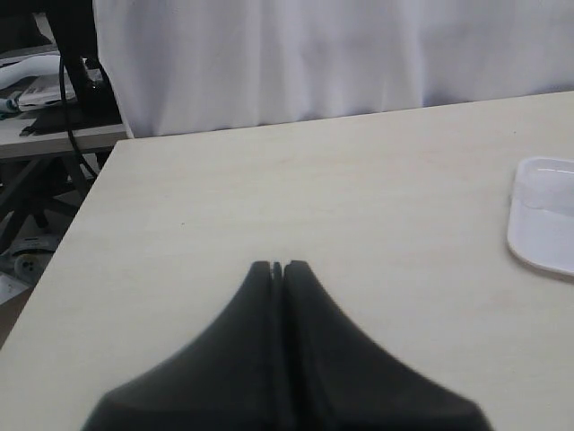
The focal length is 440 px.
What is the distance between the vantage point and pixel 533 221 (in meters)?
0.424

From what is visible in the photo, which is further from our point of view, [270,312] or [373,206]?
[373,206]

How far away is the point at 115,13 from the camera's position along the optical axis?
1.912 feet

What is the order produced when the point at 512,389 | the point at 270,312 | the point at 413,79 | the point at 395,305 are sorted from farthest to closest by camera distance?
1. the point at 413,79
2. the point at 395,305
3. the point at 512,389
4. the point at 270,312

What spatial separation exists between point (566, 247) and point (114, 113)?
687mm

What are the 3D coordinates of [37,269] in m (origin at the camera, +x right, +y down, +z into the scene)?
(-0.744, 0.223, 1.339)

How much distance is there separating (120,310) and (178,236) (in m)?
0.102

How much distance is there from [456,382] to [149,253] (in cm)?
29.7

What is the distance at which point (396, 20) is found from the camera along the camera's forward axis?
605mm

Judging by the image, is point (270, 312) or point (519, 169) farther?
point (519, 169)

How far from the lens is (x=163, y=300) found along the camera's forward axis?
385 mm

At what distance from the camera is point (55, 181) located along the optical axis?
1804 millimetres

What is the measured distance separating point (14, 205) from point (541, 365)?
1.257 meters

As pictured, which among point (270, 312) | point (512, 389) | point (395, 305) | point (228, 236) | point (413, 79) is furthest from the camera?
point (413, 79)

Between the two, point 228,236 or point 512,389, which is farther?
point 228,236

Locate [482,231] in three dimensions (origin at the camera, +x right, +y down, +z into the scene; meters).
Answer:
(0.187, 0.034, 0.422)

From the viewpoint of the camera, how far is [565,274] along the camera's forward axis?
1.196 ft

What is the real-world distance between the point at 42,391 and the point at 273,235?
228mm

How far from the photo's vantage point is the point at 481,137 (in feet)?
1.895

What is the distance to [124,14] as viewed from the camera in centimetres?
58.4

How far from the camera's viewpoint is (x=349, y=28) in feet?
1.999

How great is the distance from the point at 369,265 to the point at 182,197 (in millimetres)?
245

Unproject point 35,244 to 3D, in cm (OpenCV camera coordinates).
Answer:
(-82.2, 16.2, 146.8)
